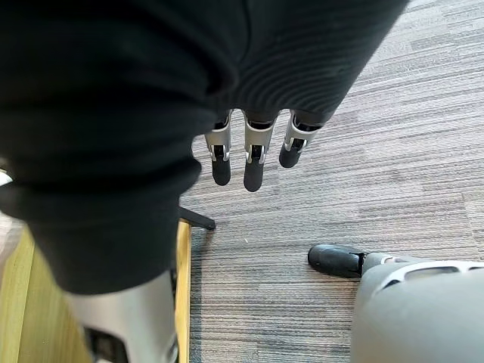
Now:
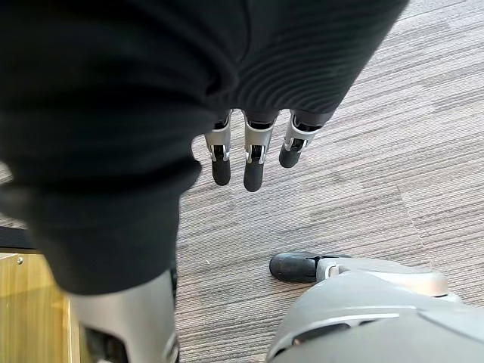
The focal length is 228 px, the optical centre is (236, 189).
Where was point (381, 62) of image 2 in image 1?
[463, 58]
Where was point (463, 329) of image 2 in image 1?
out of view
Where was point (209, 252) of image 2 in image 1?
[249, 231]
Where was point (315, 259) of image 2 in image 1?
[359, 255]
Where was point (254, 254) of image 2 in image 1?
[293, 241]
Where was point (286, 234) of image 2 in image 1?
[330, 227]
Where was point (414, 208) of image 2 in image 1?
[477, 219]
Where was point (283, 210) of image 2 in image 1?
[331, 202]
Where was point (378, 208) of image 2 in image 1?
[436, 214]
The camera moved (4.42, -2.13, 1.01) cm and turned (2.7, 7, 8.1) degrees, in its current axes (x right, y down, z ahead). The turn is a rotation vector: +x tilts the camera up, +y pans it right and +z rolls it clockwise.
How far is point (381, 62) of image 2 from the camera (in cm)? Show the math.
Same point in image 1: (463, 58)
Lens distortion: too large to triangulate
Depth by eye ≈ 57.1 cm
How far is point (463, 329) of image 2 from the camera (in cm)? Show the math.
Same point in image 1: out of view, so can't triangulate
Depth by eye ≈ 9.8 cm
